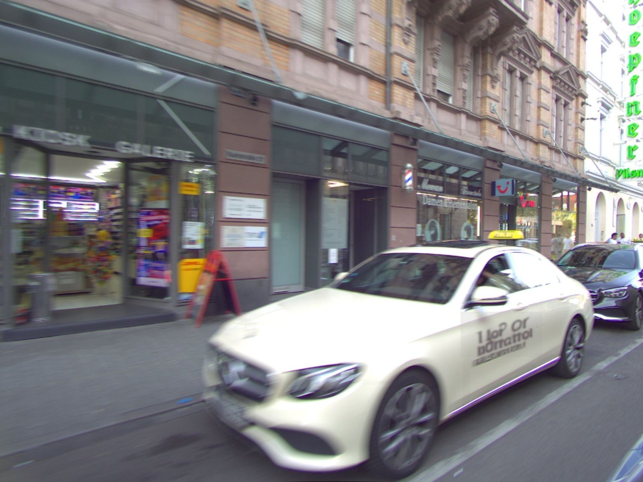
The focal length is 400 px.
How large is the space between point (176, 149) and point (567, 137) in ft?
57.8

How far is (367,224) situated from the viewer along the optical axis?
33.0 feet

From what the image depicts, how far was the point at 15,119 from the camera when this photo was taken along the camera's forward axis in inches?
201

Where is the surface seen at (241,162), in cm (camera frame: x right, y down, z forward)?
(-139, -133, 704)

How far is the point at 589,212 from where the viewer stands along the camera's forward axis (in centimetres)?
1827

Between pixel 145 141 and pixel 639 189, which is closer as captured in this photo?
pixel 145 141

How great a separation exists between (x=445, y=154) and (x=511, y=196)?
410cm

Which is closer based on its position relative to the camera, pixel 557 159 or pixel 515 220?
pixel 515 220

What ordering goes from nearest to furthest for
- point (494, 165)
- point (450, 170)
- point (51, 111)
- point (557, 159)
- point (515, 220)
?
point (51, 111), point (494, 165), point (450, 170), point (515, 220), point (557, 159)

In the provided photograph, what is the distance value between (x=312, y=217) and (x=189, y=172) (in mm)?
2745

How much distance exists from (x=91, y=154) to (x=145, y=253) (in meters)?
1.72

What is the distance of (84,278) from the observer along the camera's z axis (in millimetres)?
8109

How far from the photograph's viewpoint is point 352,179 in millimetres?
8710

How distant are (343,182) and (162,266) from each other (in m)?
4.01

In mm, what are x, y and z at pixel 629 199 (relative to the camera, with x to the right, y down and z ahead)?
(18694, -2447, 23538)

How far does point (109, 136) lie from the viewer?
18.8 ft

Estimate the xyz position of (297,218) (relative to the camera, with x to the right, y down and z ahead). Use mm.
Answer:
(-497, -458, 8444)

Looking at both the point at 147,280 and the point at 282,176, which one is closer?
the point at 147,280

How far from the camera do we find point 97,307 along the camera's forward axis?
6407 millimetres

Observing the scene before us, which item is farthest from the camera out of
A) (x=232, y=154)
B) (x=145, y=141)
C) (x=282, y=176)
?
(x=282, y=176)

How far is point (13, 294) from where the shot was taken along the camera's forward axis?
5.16 meters

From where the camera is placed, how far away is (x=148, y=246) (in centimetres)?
672

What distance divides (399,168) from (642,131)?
2491cm
